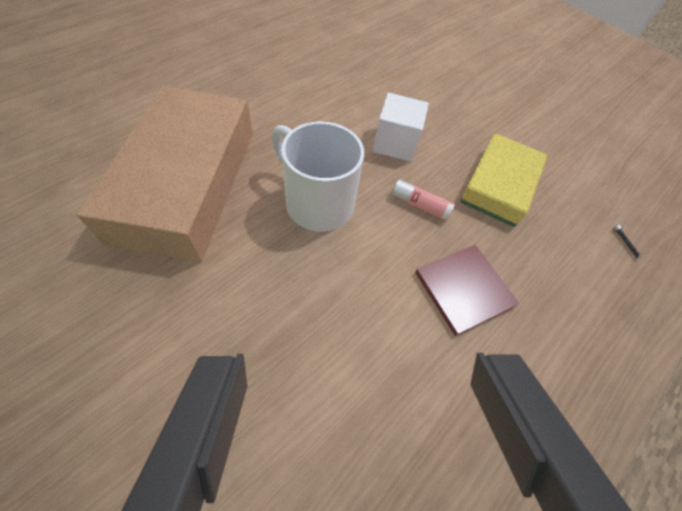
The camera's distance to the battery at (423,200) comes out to 41.4 centimeters.
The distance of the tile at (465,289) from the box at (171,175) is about 31.5 centimeters.
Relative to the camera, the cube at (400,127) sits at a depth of 42.9 centimeters.
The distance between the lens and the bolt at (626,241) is 42.3 centimeters.
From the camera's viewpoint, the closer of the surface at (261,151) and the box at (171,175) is the box at (171,175).
